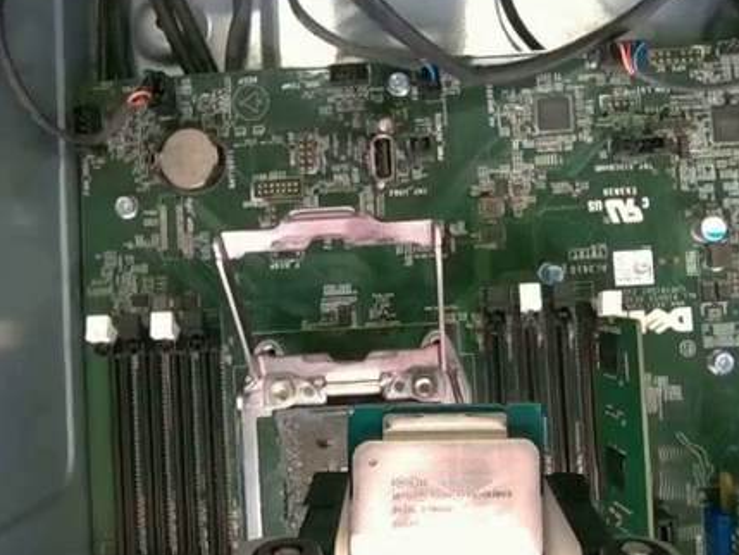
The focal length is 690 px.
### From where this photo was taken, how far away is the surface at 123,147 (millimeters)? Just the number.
235

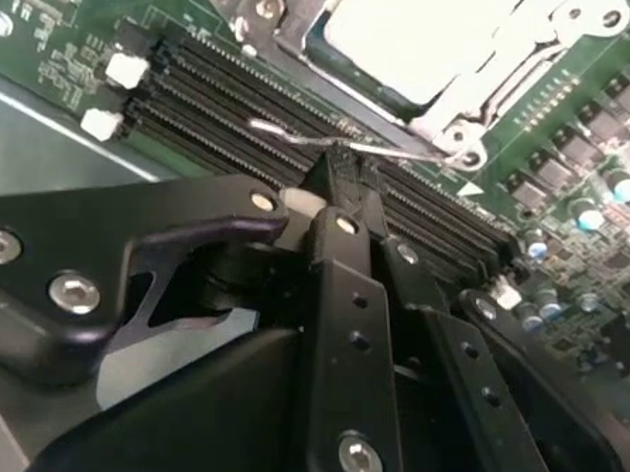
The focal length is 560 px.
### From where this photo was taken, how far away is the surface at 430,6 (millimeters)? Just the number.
148

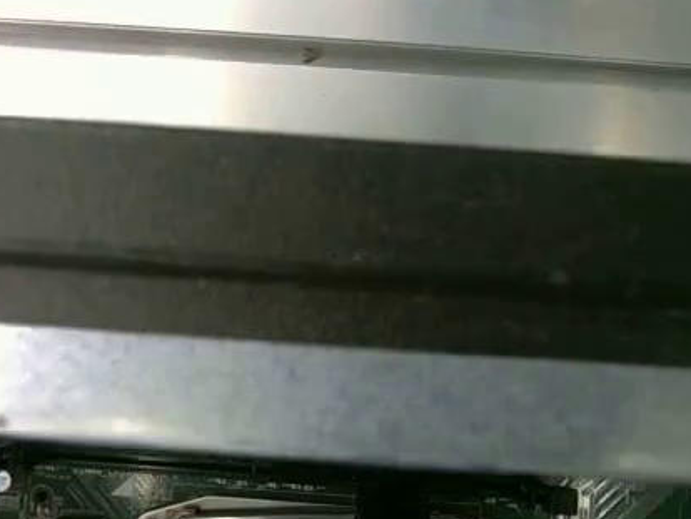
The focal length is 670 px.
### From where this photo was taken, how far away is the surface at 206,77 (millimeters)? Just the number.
220

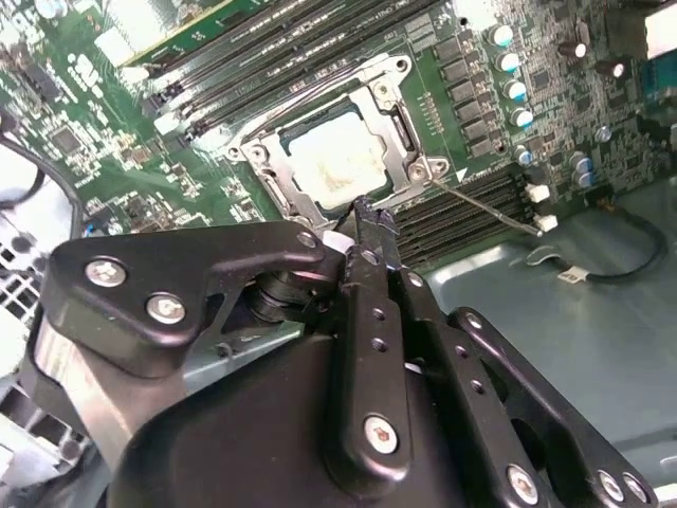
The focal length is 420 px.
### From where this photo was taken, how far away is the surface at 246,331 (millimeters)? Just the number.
105

